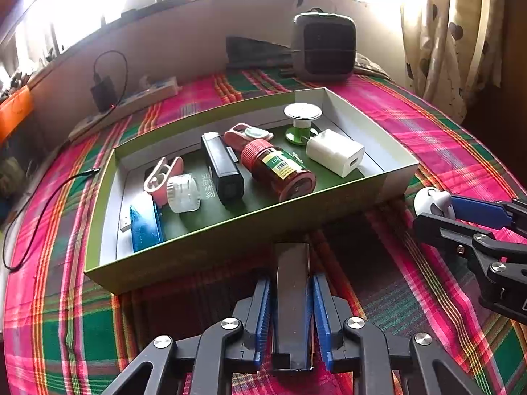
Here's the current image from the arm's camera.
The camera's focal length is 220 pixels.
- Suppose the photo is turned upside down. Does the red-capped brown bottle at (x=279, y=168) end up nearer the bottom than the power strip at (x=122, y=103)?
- No.
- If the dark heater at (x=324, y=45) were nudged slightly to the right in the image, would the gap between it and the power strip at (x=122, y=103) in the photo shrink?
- No.
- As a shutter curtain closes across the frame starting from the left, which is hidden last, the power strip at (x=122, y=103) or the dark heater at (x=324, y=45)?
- The dark heater.
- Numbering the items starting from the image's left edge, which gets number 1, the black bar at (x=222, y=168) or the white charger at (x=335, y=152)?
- The black bar.
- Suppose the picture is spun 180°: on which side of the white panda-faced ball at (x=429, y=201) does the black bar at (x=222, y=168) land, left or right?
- Right.
